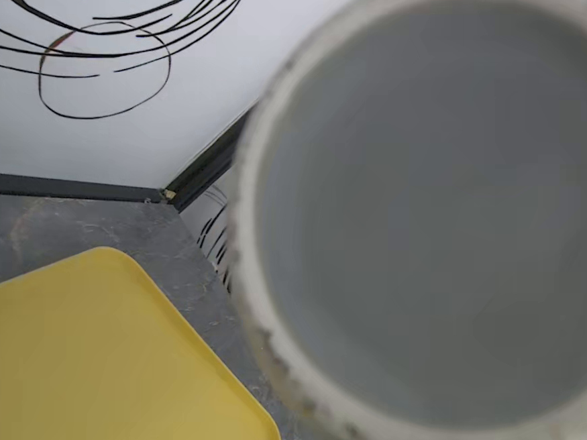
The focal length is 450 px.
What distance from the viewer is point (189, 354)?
0.502 m

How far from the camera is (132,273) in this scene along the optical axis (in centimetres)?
51.3

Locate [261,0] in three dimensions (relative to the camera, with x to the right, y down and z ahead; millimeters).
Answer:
(-27, -219, 509)

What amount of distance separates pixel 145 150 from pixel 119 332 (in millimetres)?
236

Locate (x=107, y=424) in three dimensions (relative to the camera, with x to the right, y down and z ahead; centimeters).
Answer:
(-13.7, 14.9, 39.3)

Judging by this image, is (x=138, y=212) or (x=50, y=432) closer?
(x=50, y=432)

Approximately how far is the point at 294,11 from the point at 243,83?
0.363 ft

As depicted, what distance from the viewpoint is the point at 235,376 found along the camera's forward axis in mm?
514

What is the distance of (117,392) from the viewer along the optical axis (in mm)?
418

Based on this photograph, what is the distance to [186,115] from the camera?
1.976 feet

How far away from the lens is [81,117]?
1.702 ft

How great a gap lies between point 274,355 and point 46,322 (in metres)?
0.406

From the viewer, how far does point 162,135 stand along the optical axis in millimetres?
612

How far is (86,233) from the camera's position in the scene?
1.699ft

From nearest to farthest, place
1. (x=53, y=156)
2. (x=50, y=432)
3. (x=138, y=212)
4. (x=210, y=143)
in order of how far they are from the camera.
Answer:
(x=50, y=432)
(x=53, y=156)
(x=138, y=212)
(x=210, y=143)

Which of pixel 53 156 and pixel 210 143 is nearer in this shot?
pixel 53 156

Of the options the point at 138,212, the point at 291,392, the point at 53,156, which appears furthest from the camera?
the point at 138,212

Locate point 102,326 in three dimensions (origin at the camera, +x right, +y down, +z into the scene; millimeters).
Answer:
(-160, 89, 451)

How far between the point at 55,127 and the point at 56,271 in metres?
0.143

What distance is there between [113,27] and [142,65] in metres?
0.055

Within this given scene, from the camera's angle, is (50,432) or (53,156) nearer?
(50,432)

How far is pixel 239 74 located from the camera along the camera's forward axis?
59.4 cm

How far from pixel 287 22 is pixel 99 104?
0.713 ft
